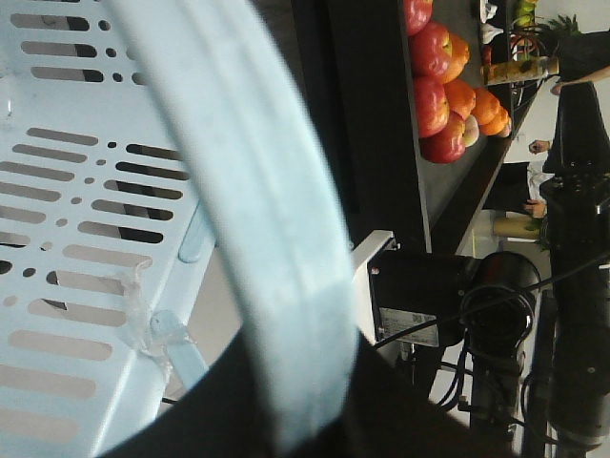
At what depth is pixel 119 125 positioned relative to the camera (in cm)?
31.3

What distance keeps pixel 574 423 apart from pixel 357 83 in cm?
50.2

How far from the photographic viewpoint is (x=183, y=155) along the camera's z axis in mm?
60

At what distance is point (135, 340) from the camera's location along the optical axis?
0.218 metres

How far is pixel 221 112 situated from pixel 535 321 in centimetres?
48.5

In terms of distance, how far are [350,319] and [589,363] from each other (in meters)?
0.395

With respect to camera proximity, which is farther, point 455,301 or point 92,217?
point 455,301

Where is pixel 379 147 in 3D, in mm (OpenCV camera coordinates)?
(131, -96, 725)

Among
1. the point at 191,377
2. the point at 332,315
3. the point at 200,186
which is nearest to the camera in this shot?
the point at 200,186

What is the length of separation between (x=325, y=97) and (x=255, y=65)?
0.715m

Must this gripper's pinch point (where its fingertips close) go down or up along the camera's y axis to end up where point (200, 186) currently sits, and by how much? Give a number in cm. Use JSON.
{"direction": "up", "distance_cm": 3.3}

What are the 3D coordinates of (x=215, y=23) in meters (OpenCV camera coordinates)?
(-0.010, -0.024, 0.060)

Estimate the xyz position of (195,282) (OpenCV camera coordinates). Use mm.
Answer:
(-54, 40, 253)

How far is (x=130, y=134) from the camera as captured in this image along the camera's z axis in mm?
310

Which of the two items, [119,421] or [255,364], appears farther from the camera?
[119,421]

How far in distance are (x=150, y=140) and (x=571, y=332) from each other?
0.372 metres

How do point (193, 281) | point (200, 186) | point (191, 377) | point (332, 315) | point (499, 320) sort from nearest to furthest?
point (200, 186) → point (332, 315) → point (191, 377) → point (193, 281) → point (499, 320)

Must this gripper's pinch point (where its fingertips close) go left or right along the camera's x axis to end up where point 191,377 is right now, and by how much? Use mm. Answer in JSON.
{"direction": "left", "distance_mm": 42}

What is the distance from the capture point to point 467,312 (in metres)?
0.508

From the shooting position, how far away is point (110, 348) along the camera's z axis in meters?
0.216

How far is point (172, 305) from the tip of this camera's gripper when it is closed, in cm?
13.3

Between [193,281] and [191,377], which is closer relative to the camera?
[191,377]

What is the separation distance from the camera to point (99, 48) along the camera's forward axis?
310mm

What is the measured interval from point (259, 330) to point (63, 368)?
162 millimetres

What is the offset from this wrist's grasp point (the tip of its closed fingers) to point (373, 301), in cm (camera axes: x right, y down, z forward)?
(10.2, 9.0, 49.5)

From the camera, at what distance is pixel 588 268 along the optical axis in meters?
0.390

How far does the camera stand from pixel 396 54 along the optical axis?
689 millimetres
